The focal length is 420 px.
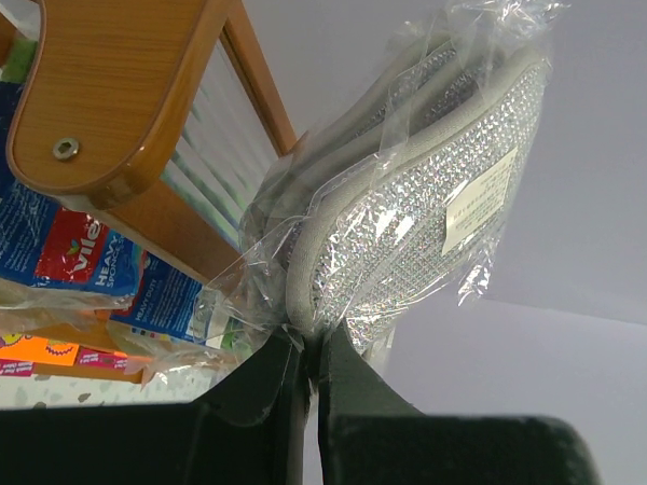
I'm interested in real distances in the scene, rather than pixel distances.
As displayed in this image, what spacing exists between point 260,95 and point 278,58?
0.541 feet

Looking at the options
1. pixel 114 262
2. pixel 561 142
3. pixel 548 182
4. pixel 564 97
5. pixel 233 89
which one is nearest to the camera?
pixel 233 89

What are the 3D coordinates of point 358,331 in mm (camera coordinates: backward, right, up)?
(-136, 11, -29)

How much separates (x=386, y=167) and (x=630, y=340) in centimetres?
89.9

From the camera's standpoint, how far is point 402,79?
132mm

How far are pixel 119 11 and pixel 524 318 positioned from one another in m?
0.883

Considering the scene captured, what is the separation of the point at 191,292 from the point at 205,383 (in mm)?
583

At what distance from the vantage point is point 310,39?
1.038 feet

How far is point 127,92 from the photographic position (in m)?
0.108

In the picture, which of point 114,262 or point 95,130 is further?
point 114,262

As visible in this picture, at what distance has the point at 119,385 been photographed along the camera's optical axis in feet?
1.900

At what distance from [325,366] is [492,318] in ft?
2.746

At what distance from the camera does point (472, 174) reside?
134 millimetres

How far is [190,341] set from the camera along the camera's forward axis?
311mm

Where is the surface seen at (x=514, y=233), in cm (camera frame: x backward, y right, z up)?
(-57.8, 26.8, 1.3)

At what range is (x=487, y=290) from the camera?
2.652 ft

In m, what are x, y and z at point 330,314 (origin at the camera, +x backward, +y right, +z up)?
(-0.122, 0.002, -0.021)

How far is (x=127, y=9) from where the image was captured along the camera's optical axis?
11.8 centimetres

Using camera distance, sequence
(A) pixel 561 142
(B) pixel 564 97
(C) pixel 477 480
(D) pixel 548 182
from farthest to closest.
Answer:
(D) pixel 548 182, (A) pixel 561 142, (B) pixel 564 97, (C) pixel 477 480

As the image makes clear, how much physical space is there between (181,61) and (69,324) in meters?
0.234

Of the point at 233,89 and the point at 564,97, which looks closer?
the point at 233,89

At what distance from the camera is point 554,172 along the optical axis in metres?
0.440

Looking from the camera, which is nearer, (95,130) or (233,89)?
(95,130)
